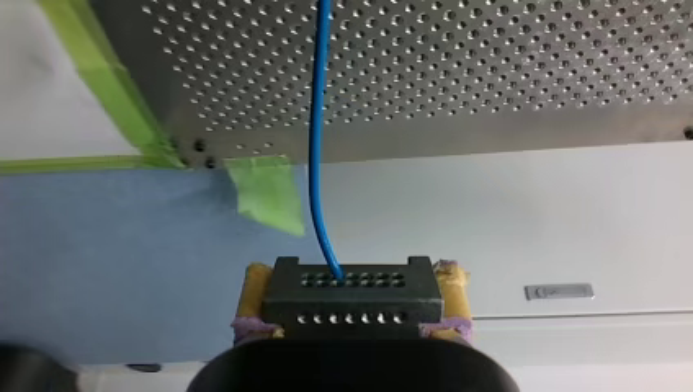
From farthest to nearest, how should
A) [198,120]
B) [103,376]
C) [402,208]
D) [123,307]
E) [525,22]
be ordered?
1. [103,376]
2. [123,307]
3. [402,208]
4. [198,120]
5. [525,22]

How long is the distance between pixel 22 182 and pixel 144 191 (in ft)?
0.440

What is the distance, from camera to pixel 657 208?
0.626 meters

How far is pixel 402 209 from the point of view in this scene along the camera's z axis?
62.7 centimetres

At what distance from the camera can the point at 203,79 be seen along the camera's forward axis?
17.22 inches

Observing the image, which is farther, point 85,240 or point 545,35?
point 85,240

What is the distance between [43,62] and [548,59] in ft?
1.408

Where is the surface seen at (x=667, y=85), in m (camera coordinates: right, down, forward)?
(0.285, -0.111, 0.441)

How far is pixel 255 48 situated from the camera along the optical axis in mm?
409

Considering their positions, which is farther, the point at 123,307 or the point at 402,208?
the point at 123,307

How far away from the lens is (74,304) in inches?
29.54

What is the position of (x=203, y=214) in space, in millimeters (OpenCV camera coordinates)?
(-189, 6, 641)

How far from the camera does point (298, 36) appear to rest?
0.399 meters

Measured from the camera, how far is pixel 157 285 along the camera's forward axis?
0.728m

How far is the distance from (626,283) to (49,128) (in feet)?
2.702

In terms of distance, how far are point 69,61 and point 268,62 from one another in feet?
0.557

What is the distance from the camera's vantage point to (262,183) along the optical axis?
56.9 centimetres
